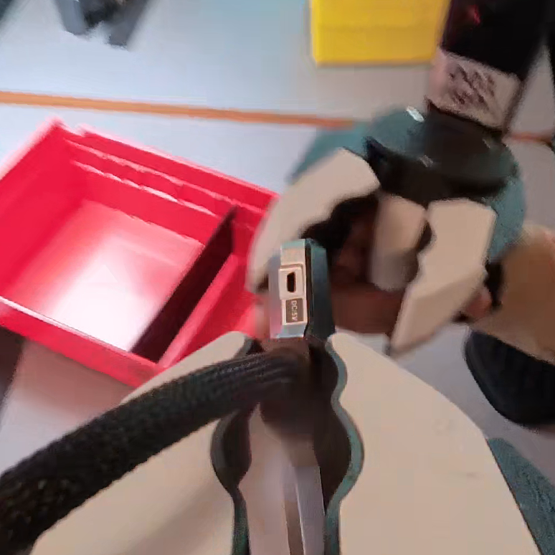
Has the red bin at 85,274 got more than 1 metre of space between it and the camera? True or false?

False

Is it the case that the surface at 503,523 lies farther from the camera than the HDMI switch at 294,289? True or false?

False

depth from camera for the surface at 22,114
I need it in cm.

That's 81.3 centimetres.

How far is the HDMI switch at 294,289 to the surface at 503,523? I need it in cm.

~10.4 centimetres

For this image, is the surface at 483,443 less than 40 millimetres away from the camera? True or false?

False

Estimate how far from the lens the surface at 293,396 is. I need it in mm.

134 millimetres from the camera.

